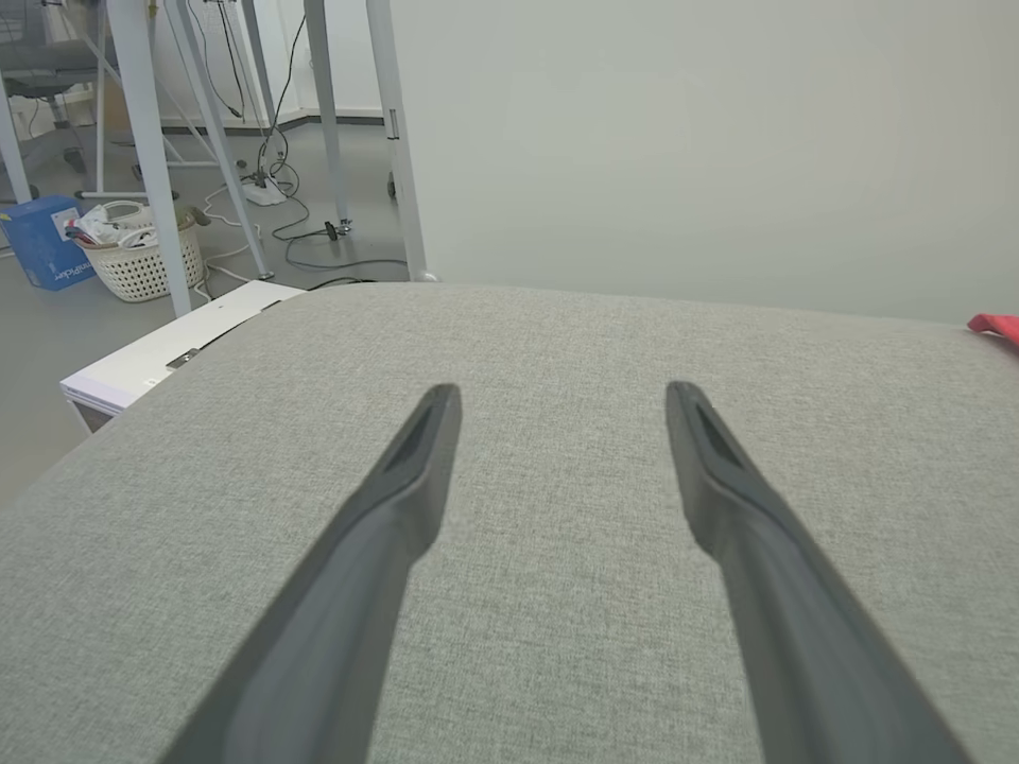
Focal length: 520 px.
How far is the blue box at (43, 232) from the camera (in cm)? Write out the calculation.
Real span ≈ 21.4 cm
Opposite edges: (33, 201), (62, 288)
Span in the image = √((62 - 33)² + (288 - 201)²) = 92 px
Distance = focal length · real span / span in the image = 520 · 21.4 / 92 = 121.0 cm
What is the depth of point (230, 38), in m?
2.19
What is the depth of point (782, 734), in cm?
5.5
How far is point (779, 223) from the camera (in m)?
0.58
